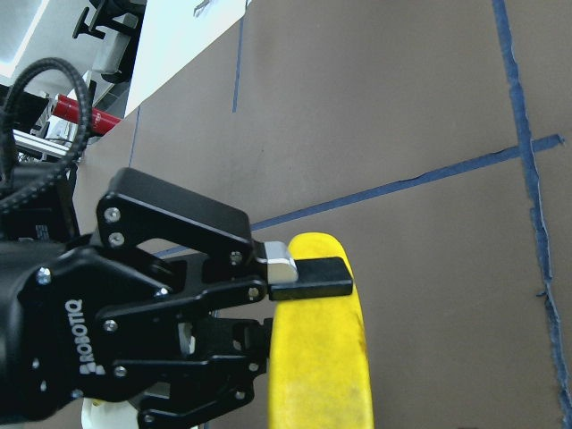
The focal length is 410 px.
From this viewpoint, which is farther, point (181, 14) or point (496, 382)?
point (181, 14)

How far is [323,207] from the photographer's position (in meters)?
0.463

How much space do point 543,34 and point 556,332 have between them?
23.3 centimetres

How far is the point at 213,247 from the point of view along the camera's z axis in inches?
6.76

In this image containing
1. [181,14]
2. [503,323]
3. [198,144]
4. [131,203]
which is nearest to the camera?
[131,203]

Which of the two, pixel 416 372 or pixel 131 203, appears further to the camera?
pixel 416 372

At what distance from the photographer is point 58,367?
171 mm

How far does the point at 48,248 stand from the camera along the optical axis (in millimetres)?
178

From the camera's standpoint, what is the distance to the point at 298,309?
0.588 feet

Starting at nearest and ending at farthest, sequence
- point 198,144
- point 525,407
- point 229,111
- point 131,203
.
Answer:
point 131,203 < point 525,407 < point 229,111 < point 198,144

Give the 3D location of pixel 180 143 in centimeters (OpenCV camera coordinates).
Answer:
(-19.9, -13.1, 77.6)

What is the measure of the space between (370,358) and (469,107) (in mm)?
240

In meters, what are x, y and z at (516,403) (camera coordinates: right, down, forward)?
(0.157, 0.130, 0.282)

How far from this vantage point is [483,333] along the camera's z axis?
30.8cm

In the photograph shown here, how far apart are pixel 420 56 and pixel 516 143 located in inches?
5.71

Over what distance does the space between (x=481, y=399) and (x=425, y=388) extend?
4.3cm

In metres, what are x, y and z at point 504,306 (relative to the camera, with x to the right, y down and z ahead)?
(0.159, 0.068, 0.303)

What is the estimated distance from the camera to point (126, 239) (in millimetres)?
167

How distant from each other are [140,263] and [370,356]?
265 mm

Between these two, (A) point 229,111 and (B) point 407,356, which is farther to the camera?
(A) point 229,111

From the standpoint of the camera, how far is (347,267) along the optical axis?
0.187 metres

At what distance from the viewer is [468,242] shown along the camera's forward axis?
334 millimetres

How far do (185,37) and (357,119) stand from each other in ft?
2.490
